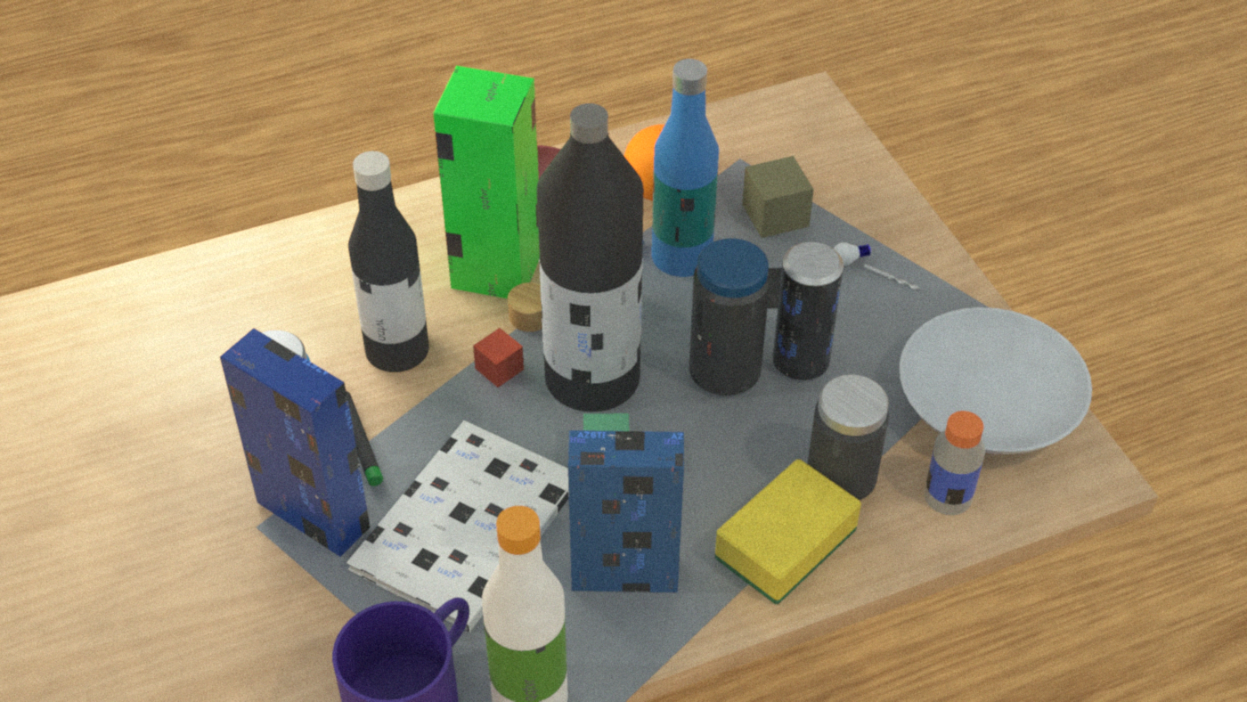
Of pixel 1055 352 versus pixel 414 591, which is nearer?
pixel 414 591

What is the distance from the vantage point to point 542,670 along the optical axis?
1.27 meters

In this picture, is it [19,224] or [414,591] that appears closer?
[414,591]

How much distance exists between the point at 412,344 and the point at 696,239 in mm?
287

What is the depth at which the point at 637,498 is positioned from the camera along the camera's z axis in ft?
4.33

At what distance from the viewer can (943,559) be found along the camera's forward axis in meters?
1.44

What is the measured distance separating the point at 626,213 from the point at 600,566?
28.7cm

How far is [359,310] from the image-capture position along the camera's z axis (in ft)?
5.04

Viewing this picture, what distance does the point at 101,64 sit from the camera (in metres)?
2.87

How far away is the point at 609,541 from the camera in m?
1.36

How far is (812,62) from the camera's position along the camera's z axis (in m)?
2.88

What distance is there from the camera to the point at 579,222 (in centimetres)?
137.0

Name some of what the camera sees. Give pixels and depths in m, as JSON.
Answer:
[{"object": "sponge", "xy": [786, 531], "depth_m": 1.408}, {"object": "bottle", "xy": [956, 464], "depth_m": 1.420}]

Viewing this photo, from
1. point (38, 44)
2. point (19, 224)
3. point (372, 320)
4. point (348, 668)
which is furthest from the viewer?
point (38, 44)

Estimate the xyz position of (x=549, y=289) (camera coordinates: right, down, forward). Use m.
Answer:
(-0.063, -0.052, 1.451)

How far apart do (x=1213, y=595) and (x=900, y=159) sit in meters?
0.88

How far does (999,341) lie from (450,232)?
1.704 feet

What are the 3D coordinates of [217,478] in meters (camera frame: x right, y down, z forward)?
(-0.354, 0.112, 1.492)
